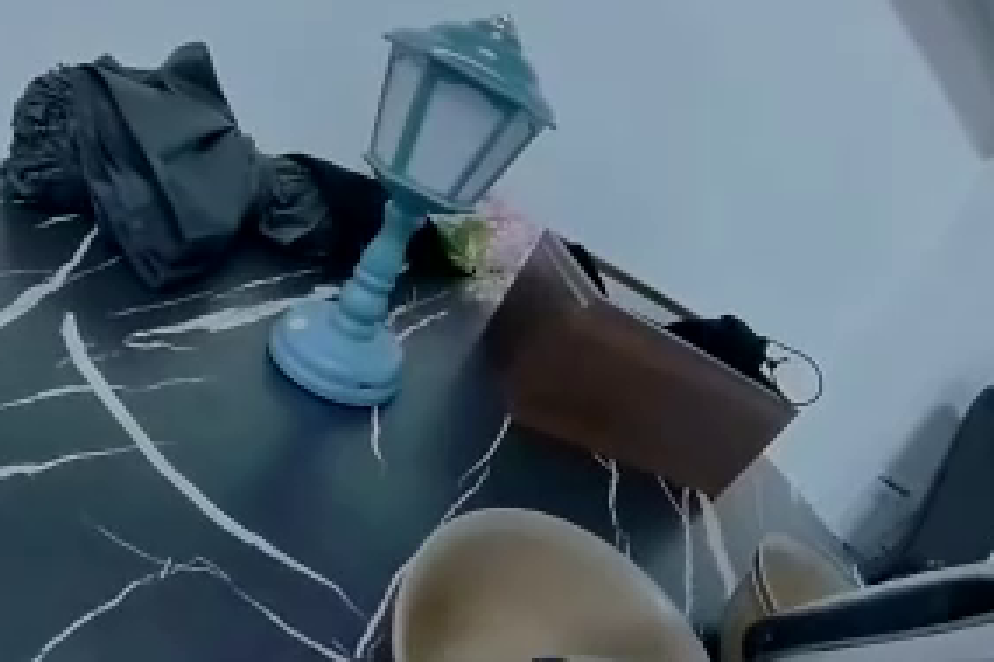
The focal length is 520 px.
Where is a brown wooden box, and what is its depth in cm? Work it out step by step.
Pixel: (596, 376)
Edges: (584, 446), (663, 334)
Apparent size = sqrt((663 - 584)^2 + (446 - 334)^2) = 137 px
True size: about 8.8 cm
Depth = focal length * true size / apparent size = 520 * 8.8 / 137 = 33.4 cm
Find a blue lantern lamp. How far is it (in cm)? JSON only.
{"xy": [463, 110], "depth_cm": 18.9}
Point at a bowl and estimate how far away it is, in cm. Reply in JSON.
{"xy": [509, 586], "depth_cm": 17.6}
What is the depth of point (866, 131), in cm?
62.5
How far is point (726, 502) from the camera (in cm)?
40.2
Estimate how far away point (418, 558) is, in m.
0.143
